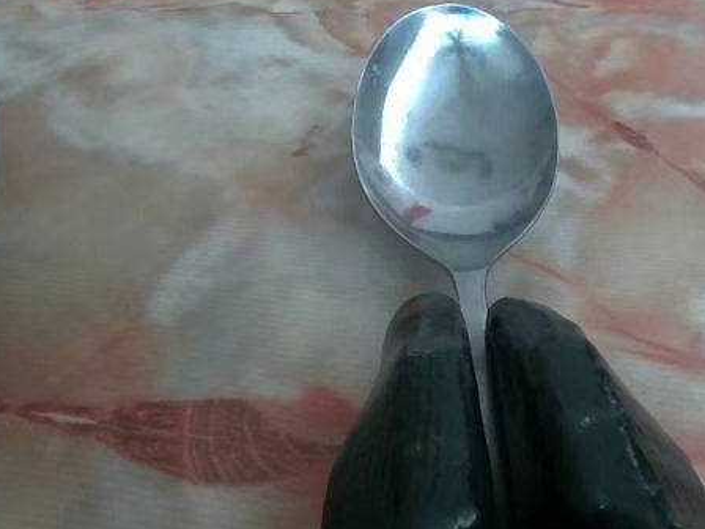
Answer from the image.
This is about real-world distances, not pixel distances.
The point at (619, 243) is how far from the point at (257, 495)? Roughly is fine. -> Around 3 inches, point to point.
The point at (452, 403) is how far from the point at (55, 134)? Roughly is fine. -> Around 6 inches, point to point.
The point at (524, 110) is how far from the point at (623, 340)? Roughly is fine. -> Around 2 inches, point to point.
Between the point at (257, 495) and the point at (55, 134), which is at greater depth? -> Probably the point at (55, 134).
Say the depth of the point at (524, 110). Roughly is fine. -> Its depth is about 5 inches.
